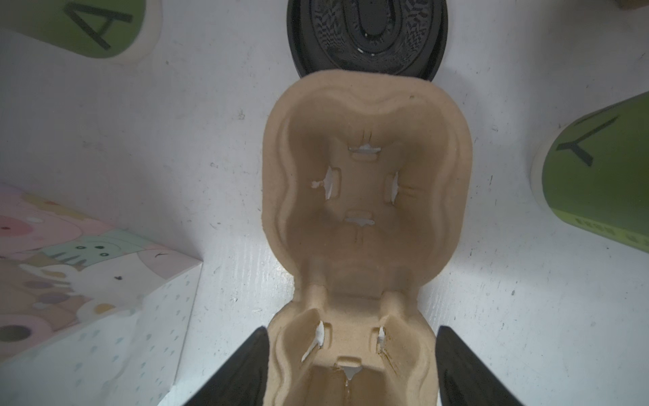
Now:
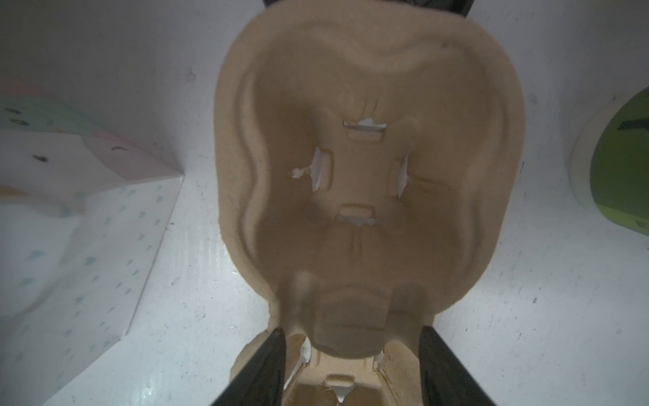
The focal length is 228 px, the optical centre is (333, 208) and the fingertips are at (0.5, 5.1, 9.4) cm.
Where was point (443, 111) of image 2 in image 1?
[416, 138]
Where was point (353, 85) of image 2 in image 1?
[353, 123]
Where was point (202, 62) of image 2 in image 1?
[250, 106]
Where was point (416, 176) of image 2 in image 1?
[403, 185]
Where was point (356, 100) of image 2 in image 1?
[356, 132]
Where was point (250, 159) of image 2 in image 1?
[285, 173]
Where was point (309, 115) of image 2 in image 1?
[323, 143]
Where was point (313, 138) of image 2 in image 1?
[326, 159]
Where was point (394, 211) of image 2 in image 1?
[388, 213]
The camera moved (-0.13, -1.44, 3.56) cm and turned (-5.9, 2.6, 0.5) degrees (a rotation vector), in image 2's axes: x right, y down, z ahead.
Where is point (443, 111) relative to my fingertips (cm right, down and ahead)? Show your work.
In image 1: (416, 138)
Lens distortion: small
Corrected for the turn = (416, 138) rotated by (5.9, -2.6, -0.5) degrees = (407, 112)
Disparity in x = 407 − 443 = -36 px
Pixels from centre = 407 − 333 = 74 px
Depth = (focal length × move right − pixels from centre × move ahead) / disparity = (228 × (-0.13) − 74 × 3.56) / (-36) = (-29.64 − 263.44) / (-36) = -293.08 / (-36) = 8.1 cm
Right of the camera ≈ 3.9 cm
Down from the camera ≈ -3.2 cm
Offset = (right, down, depth) − fingertips = (3.9, -3.2, 8.1) − (0.5, 5.1, 9.4) = (3.4, -8.3, -1.3) cm
Between the fingers? no
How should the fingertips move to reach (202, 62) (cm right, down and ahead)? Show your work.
In image 1: (250, 106)
Lens distortion: small
Corrected for the turn = (250, 106) rotated by (5.9, -2.6, -0.5) degrees = (232, 75)
Disparity in x = 232 − 202 = 30 px
Pixels from centre = 232 − 333 = -101 px
Depth = (focal length × move right − pixels from centre × move ahead) / disparity = (228 × (-0.13) − (-101) × 3.56) / 30 = (-29.64 − (-359.56)) / 30 = 329.92 / 30 = 11.0 cm
Right of the camera ≈ -6.3 cm
Down from the camera ≈ -6.6 cm
Offset = (right, down, depth) − fingertips = (-6.3, -6.6, 11.0) − (0.5, 5.1, 9.4) = (-6.8, -11.7, 1.6) cm
Between the fingers? no
